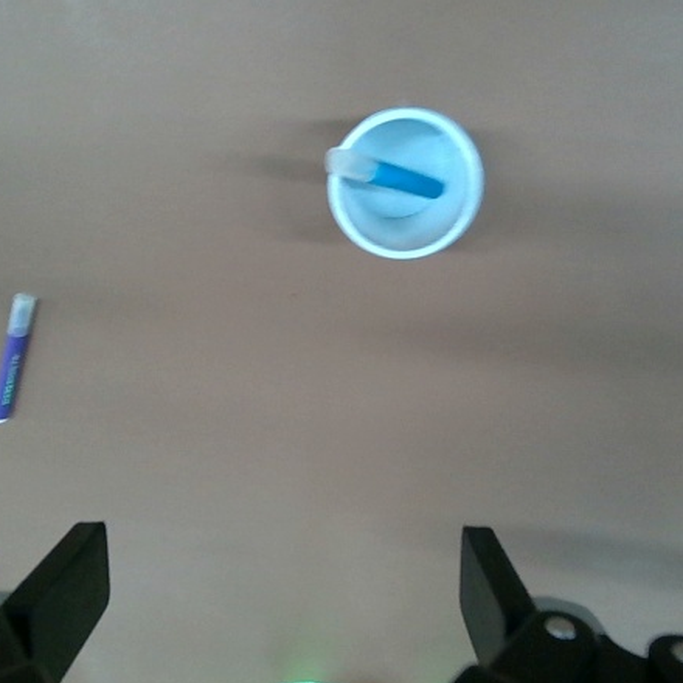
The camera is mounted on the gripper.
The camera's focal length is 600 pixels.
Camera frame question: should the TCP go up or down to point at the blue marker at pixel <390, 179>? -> Up
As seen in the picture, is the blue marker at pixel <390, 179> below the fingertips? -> No
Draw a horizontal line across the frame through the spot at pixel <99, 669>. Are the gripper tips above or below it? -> Above
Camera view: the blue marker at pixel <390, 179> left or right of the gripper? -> Right
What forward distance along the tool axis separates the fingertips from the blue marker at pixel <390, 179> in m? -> 0.23 meters
